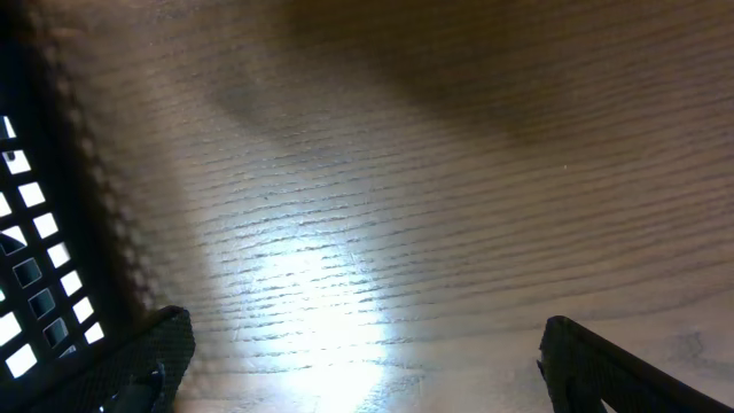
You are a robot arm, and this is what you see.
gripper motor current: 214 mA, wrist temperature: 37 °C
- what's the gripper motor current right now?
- 214 mA
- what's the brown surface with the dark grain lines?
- looks like a wooden tabletop
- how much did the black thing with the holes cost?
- can't tell from the photo
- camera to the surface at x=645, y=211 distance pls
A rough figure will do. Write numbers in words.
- Sixteen centimetres.
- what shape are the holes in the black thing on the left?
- roughly square
